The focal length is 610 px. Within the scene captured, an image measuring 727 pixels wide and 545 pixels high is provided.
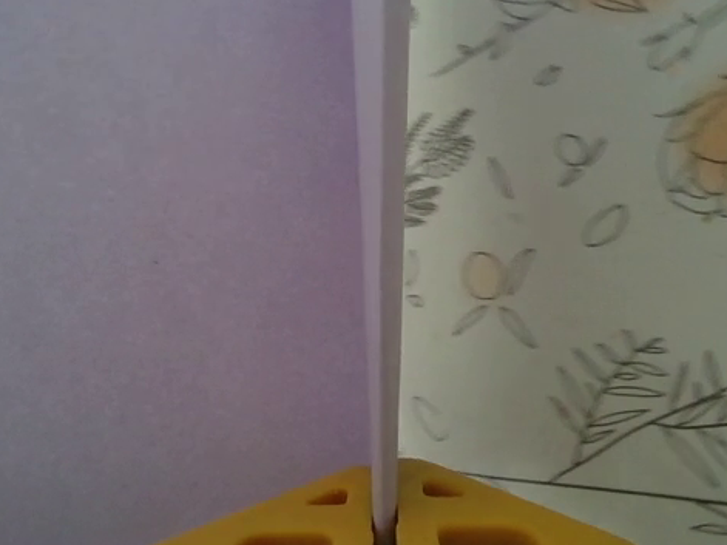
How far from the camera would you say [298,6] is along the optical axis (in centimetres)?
10.7

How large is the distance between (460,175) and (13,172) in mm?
85

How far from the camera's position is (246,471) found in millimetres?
113

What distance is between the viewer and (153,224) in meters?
0.11

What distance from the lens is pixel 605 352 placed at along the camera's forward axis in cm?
9.9

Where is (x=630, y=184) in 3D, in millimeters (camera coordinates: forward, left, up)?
(93, -41, 14)

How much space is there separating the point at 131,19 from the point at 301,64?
1.27 inches

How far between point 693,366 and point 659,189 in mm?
27

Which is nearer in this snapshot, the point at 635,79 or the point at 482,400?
the point at 635,79

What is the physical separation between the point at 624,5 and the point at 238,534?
0.09 meters

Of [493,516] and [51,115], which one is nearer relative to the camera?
[493,516]

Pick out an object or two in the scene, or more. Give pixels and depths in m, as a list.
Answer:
- flowered table [658, 281]: 0.091 m
- paper [118, 235]: 0.112 m

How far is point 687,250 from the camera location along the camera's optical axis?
0.09 meters

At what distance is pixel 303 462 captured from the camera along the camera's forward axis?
0.367 ft

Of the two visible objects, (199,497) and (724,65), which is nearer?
(724,65)

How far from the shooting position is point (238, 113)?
0.354ft

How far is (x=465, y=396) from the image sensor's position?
121 mm

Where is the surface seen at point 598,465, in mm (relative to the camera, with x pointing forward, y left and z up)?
(101, -39, -32)
